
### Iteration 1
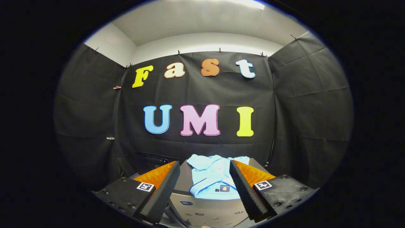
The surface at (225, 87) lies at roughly 92.0 centimetres from the camera.
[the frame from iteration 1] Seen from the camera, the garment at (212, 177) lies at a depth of 31.8 centimetres.

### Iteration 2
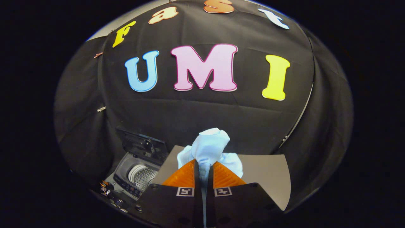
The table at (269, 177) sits 20.0 centimetres from the camera.
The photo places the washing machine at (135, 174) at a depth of 46.6 centimetres.
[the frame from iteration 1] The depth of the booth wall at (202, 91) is 93.2 centimetres.
